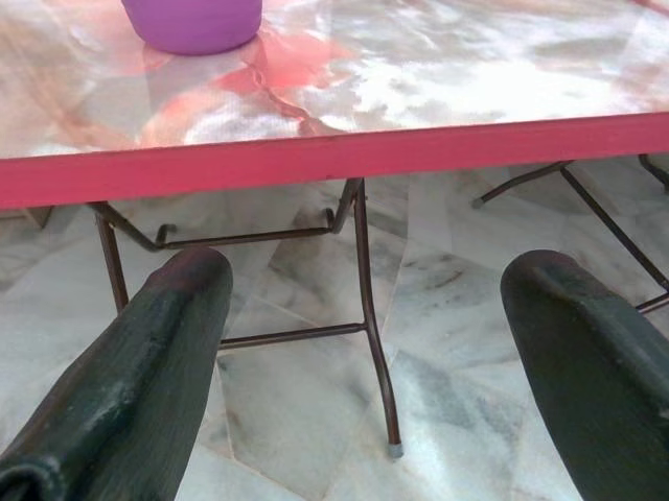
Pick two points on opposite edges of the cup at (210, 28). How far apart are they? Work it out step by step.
Physical size ~ 5.4 cm
Endpoints: (133, 28), (258, 28)
Apparent size = 258 - 133 = 125 px
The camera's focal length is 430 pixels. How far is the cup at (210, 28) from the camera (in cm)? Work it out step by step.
Depth = focal length * physical size / apparent size = 430 * 5.4 / 125 = 18.6 cm
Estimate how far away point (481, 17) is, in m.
0.24
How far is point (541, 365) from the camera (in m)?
0.08
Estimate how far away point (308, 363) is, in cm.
83.6
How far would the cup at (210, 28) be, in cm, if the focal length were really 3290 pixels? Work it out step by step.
Depth = focal length * physical size / apparent size = 3290 * 5.4 / 125 = 142.1 cm
